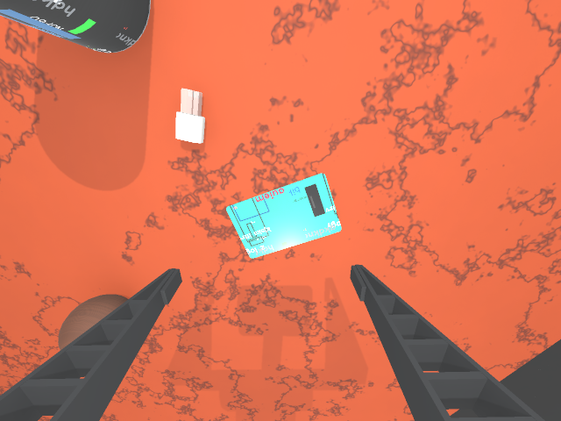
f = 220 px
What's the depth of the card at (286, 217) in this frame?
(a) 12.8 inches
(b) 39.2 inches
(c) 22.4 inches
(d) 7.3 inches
(d)

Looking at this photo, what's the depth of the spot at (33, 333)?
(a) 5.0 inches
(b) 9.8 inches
(b)

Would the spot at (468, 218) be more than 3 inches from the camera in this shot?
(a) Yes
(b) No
(a)

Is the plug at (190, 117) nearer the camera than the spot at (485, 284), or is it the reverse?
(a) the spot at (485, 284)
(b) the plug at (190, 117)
(b)

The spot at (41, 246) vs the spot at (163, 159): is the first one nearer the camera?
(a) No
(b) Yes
(a)

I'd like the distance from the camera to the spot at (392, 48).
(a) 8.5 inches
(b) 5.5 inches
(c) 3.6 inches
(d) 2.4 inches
(b)

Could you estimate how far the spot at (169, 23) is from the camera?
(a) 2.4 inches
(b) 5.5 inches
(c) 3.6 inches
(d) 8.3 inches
(b)

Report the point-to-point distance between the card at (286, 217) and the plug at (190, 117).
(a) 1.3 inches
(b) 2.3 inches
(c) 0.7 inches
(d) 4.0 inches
(d)

